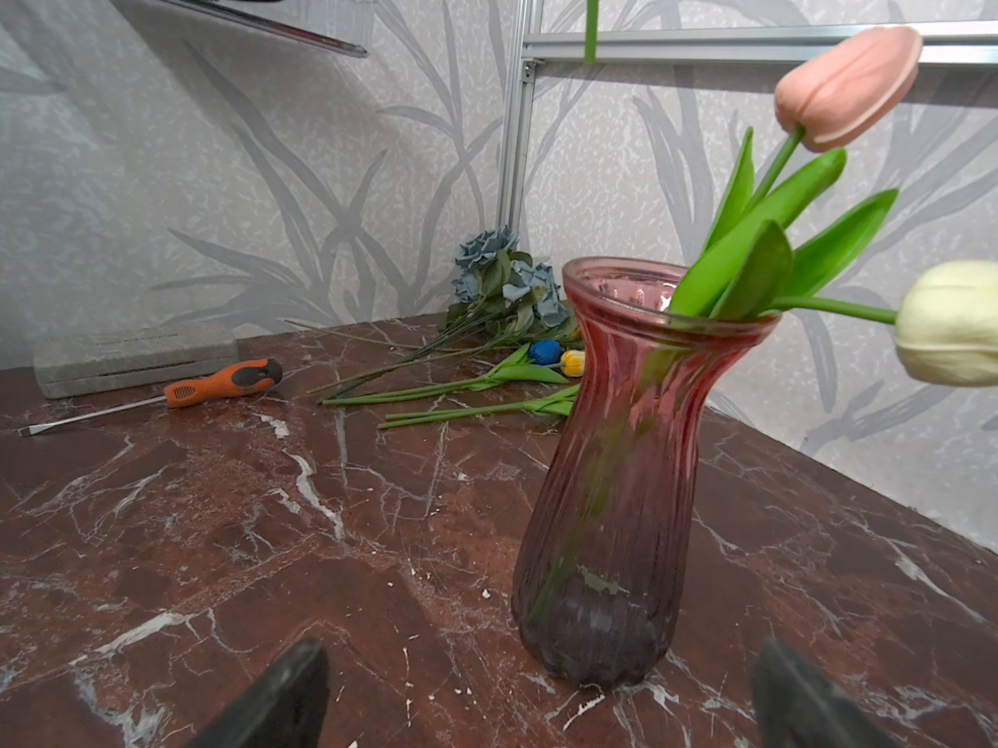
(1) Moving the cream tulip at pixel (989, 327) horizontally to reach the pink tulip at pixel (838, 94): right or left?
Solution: Left.
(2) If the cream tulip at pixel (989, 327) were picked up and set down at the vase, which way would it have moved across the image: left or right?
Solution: Left.
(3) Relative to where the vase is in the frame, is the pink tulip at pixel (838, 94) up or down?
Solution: Up.
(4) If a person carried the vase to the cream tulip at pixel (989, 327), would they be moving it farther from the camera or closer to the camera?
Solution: Closer.
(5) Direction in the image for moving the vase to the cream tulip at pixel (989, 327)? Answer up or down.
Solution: Up.
